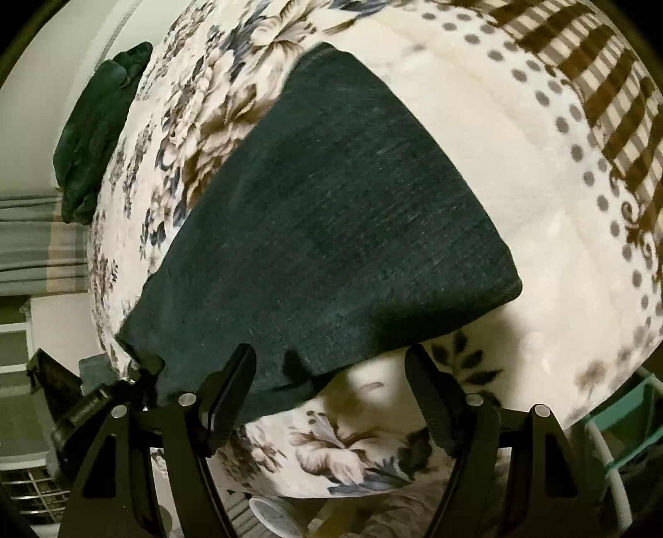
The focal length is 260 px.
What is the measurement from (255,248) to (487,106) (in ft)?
0.566

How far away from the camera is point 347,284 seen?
5.75 inches

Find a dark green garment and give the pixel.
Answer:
(95, 124)

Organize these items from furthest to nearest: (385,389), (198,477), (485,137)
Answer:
(385,389) > (485,137) > (198,477)

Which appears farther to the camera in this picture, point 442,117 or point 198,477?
point 442,117

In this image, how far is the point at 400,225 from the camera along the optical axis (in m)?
0.125

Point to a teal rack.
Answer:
(621,414)

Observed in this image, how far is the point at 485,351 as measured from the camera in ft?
0.426

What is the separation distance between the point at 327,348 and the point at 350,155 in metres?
0.119

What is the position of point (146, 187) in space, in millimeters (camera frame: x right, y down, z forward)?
(-300, -150, 314)

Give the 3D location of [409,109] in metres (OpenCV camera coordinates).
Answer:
(0.046, -0.100, 0.119)

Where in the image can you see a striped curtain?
(33,248)

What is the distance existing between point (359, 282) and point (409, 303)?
0.030m

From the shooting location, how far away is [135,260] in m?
0.337

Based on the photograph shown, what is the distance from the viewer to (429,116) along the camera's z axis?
0.115m

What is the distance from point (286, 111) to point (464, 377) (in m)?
0.217

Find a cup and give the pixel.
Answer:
[274, 517]

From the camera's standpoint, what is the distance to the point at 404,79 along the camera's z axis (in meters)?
0.116

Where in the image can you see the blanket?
(497, 145)

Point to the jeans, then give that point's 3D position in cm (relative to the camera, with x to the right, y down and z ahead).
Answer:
(332, 206), at (0.1, -4.1, 13.9)

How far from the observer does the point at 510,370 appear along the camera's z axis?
12.0 centimetres

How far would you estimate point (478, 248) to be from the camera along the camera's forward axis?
0.109 meters

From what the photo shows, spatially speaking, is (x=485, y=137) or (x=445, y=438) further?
(x=485, y=137)
